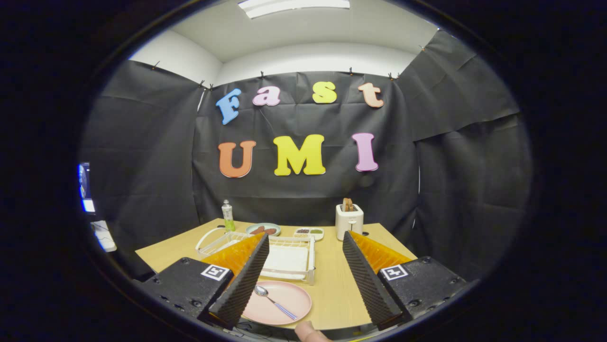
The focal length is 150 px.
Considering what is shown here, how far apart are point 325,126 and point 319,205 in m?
0.637

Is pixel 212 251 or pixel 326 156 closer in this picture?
pixel 212 251

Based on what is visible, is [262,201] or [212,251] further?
[262,201]

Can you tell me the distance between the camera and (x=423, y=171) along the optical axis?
2.878 ft

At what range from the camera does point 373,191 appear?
39.01 inches

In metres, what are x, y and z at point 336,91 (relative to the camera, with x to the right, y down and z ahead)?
(0.232, -0.773, 1.052)

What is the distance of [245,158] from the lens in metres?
1.019

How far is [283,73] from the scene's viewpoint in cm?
105.8

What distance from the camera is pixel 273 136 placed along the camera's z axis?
103.3 cm

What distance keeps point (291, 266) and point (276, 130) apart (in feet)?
3.140

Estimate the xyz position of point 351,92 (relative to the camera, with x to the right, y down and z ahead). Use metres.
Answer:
(0.355, -0.778, 1.045)

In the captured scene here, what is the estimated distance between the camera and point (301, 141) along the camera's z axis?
40.57 inches

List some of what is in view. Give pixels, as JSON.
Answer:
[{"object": "round pink plate", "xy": [294, 289]}]

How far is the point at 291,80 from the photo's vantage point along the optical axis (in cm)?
106.1

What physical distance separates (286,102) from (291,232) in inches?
40.94

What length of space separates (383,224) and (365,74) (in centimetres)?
148.2

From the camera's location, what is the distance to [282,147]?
3.379ft

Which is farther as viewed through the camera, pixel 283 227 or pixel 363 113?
pixel 363 113
